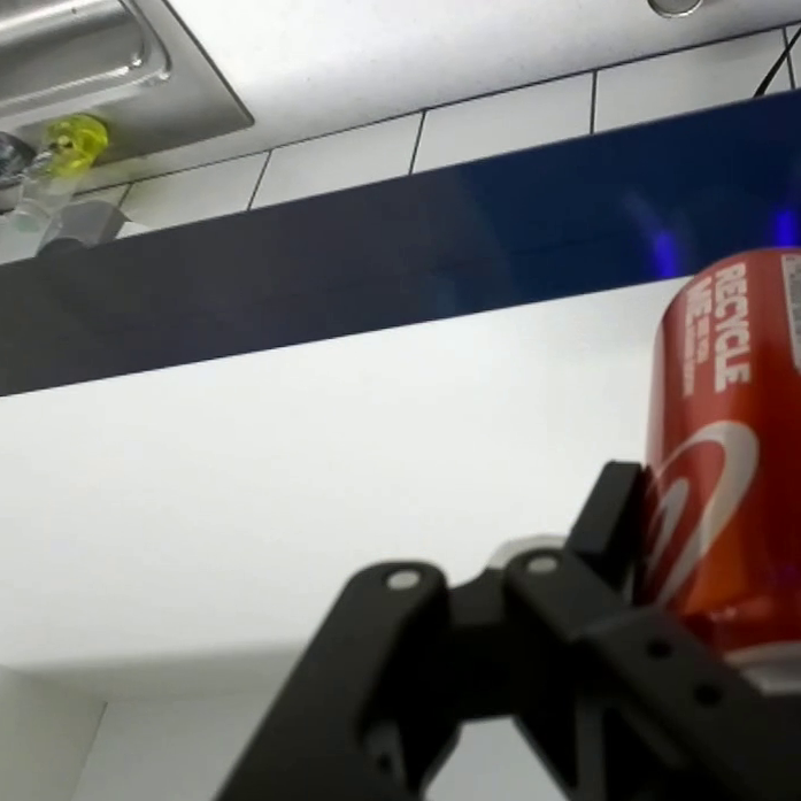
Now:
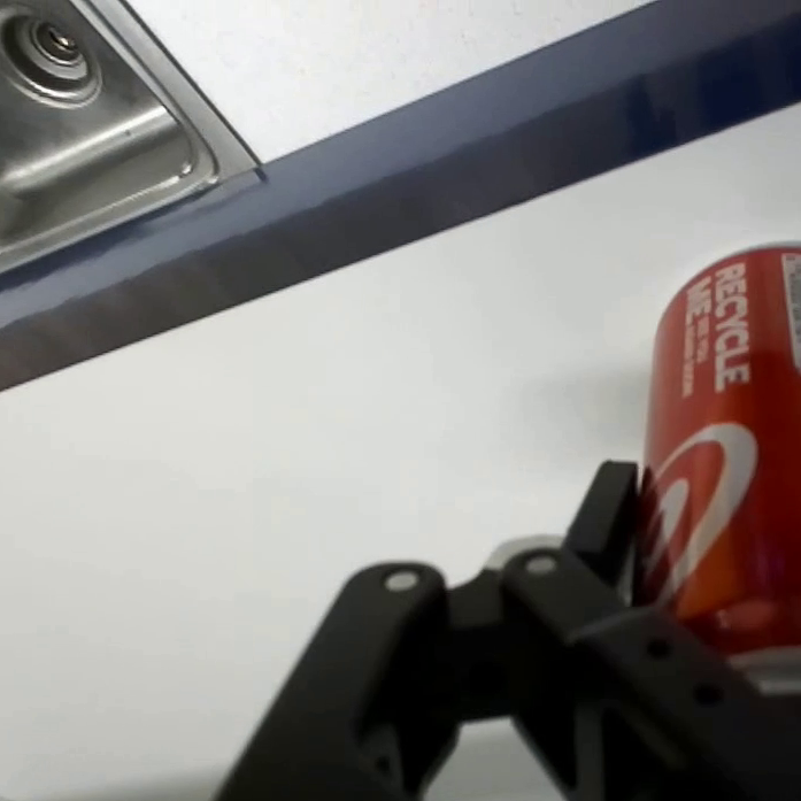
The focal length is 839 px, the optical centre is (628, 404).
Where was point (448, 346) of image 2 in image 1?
[408, 392]
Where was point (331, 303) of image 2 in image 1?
[324, 359]
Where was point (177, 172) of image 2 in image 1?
[127, 63]
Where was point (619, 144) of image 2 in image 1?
[540, 285]
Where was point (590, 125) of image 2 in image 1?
[521, 265]
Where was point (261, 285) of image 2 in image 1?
[272, 340]
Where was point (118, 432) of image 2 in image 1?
[146, 421]
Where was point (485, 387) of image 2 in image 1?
[432, 418]
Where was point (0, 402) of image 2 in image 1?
[56, 395]
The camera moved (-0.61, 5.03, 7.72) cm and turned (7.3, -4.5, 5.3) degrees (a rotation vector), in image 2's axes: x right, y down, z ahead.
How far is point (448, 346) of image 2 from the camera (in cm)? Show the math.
Match in image 1: (408, 392)
Lens distortion: small
Without the rotation = (408, 392) rotated by (-7.3, 4.5, -5.3) degrees = (480, 516)
Parallax in y = 516 - 346 = 170 px
Pixels from centre = 516 - 404 = 112 px
Depth = (focal length * move down - pixels from centre * move ahead) / parallax = (839 * 5.03 - 112 * 7.72) / 170 = (4220.17 - 864.64) / 170 = 3355.53 / 170 = 19.7 cm
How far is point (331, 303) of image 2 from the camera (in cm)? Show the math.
Match in image 1: (324, 359)
Lens distortion: small
Without the rotation = (324, 359) rotated by (-7.3, 4.5, -5.3) degrees = (398, 490)
Parallax in y = 490 - 303 = 187 px
Pixels from centre = 490 - 404 = 86 px
Depth = (focal length * move down - pixels from centre * move ahead) / parallax = (839 * 5.03 - 86 * 7.72) / 187 = (4220.17 - 663.92) / 187 = 3556.25 / 187 = 19.0 cm
